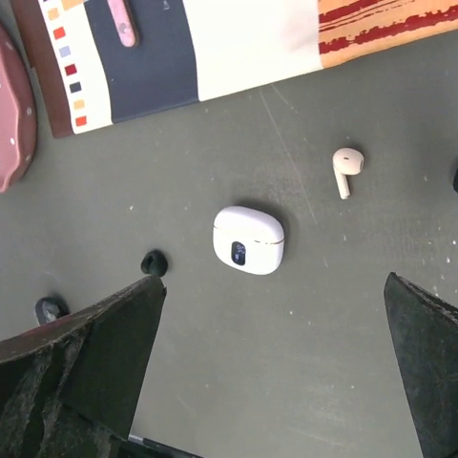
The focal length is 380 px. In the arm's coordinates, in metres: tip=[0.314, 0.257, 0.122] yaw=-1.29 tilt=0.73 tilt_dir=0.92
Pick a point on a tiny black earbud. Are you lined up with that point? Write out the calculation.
Tiny black earbud: at (155, 264)
Where the gripper would land if it went straight down: (354, 219)
Gap right in the picture ≈ -0.171 m
Gap up in the picture ≈ -0.062 m
Picture right, in the arm's axes = (cos(yaw), sin(yaw)) = (cos(-1.29), sin(-1.29)) = (0.277, -0.961)
Picture up, in the arm's axes = (-sin(yaw), cos(yaw)) = (0.961, 0.277)
Move = gap right × picture right + gap up × picture up = -0.171 × (0.277, -0.961) + (-0.062) × (0.961, 0.277) = (-0.107, 0.147) m
New position = tip + move = (0.314, 0.257) + (-0.107, 0.147) = (0.207, 0.404) m
Distance to move = √((-0.107)² + 0.147²) = 0.182 m
Lined up (within 0.02 m)? 0.182 ≥ 0.02, so no
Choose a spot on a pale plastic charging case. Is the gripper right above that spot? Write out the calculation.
Pale plastic charging case: at (248, 236)
Where the gripper would land if it went straight down: (354, 219)
Gap right in the picture ≈ -0.066 m
Gap up in the picture ≈ -0.015 m
Picture right, in the arm's axes = (cos(yaw), sin(yaw)) = (cos(-1.29), sin(-1.29)) = (0.277, -0.961)
Picture up, in the arm's axes = (-sin(yaw), cos(yaw)) = (0.961, 0.277)
Move = gap right × picture right + gap up × picture up = -0.066 × (0.277, -0.961) + (-0.015) × (0.961, 0.277) = (-0.033, 0.059) m
New position = tip + move = (0.314, 0.257) + (-0.033, 0.059) = (0.281, 0.316) m
Distance to move = √((-0.033)² + 0.059²) = 0.068 m
Lined up (within 0.02 m)? 0.068 ≥ 0.02, so no
